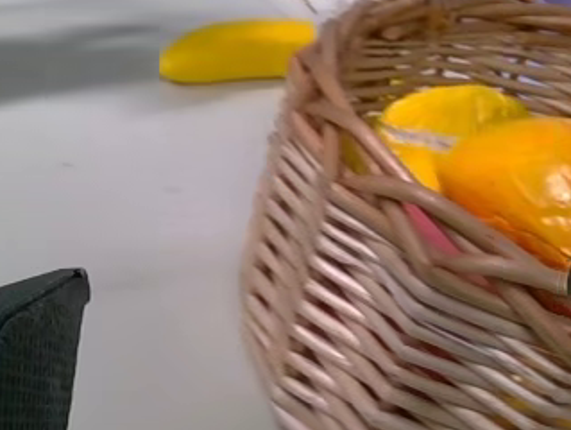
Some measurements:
Input: Quick one: the spot at pixel (414, 237) or the spot at pixel (478, 6), which is farther out from the camera?
Output: spot at pixel (478, 6)
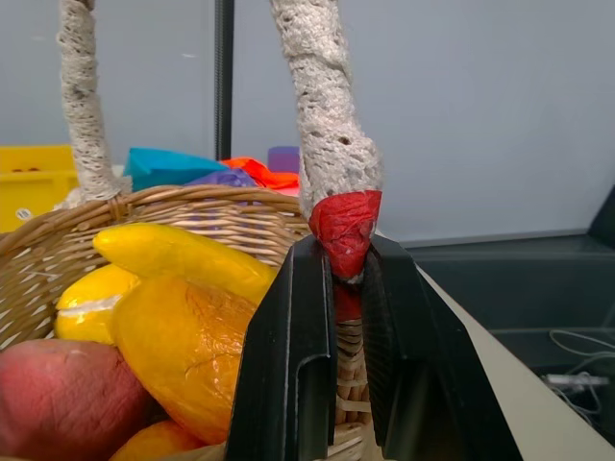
Input: Quick one: the spot at pixel (82, 133) or the spot at pixel (301, 248), which is farther out from the camera?
Output: spot at pixel (82, 133)
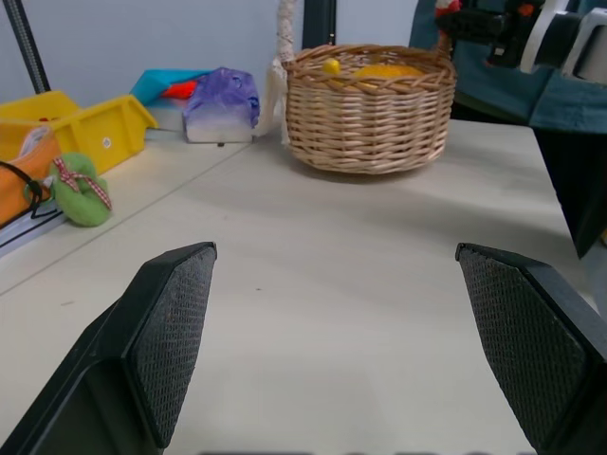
Input: Quick one: the spot at pixel (563, 394) or the spot at pixel (191, 284), which is farther out from the camera?
Output: spot at pixel (191, 284)
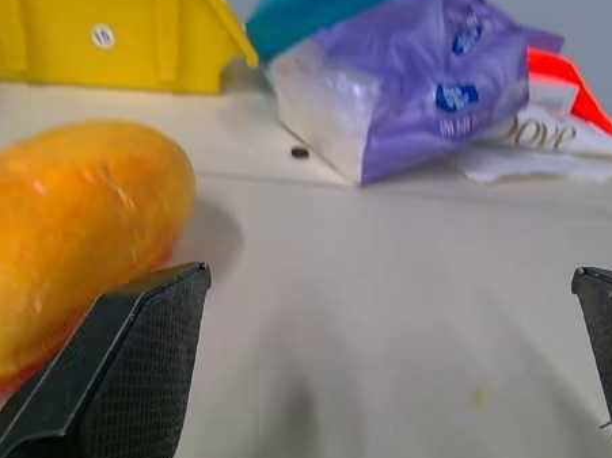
Input: Quick one: the spot at pixel (417, 72) or the spot at pixel (304, 446), which is farther out from the camera?
Output: spot at pixel (417, 72)
